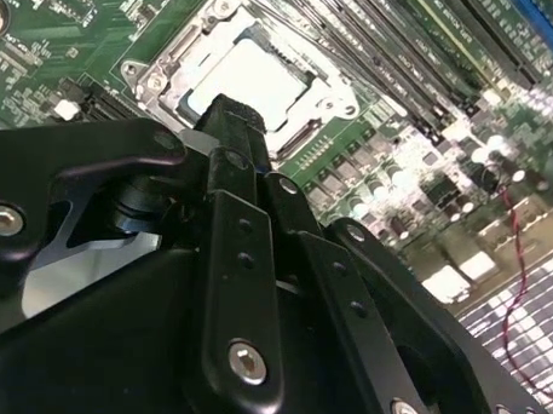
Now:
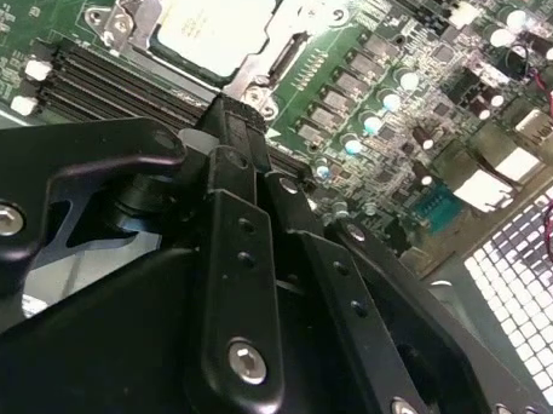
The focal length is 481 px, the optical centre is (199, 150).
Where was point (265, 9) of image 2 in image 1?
[291, 94]
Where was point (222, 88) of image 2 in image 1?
hidden
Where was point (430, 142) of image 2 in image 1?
[406, 233]
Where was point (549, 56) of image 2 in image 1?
[515, 177]
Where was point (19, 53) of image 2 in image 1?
[46, 88]
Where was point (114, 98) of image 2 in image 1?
hidden
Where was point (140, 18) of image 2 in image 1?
[176, 80]
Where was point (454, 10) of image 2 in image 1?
[449, 126]
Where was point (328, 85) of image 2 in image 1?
[328, 169]
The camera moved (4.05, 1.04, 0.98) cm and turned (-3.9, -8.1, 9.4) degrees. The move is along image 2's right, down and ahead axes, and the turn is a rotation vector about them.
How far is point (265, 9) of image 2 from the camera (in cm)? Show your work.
Same point in image 1: (291, 94)
Lens distortion: small
Corrected for the turn = (291, 94) rotated by (3.9, 8.1, -9.4) degrees = (351, 37)
Shift in x = 351 − 265 = 86 px
Pixels from centre = 351 − 199 = 152 px
Depth = (focal length × move right − pixels from centre × move ahead) ÷ shift = (481 × 4.05 − 152 × 0.98) ÷ 86 = (1948.05 − 148.96) ÷ 86 = 1799.09 ÷ 86 = 20.9 cm
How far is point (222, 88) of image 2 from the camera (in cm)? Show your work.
Same point in image 1: hidden, so can't triangulate
Depth ≈ 23.1 cm
